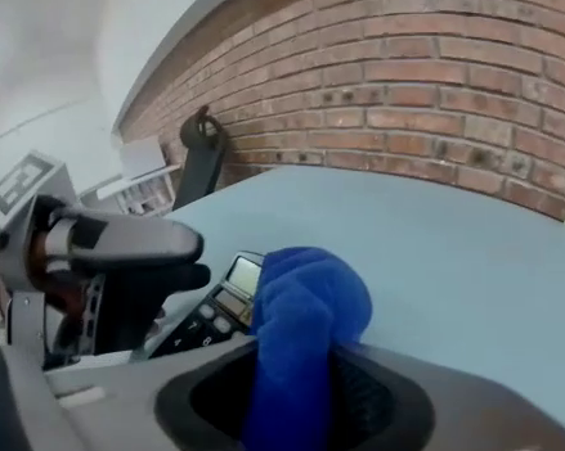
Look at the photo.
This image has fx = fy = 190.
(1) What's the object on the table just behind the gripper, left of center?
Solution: It's a calculator with a small display and dark keys.
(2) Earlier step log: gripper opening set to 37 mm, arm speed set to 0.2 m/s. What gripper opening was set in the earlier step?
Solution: The gripper opening was set to 37 mm.
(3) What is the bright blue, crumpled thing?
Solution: It looks like a piece of blue cloth.
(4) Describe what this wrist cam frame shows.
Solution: A gripper is at a pale blue tabletop with a crumpled blue cloth between its jaws, a calculator behind it, another dark gripper-like device at left, and a brick wall in the background.
(5) is the point at (x=463, y=262) further away than 10 centimeters from cam
Solution: yes
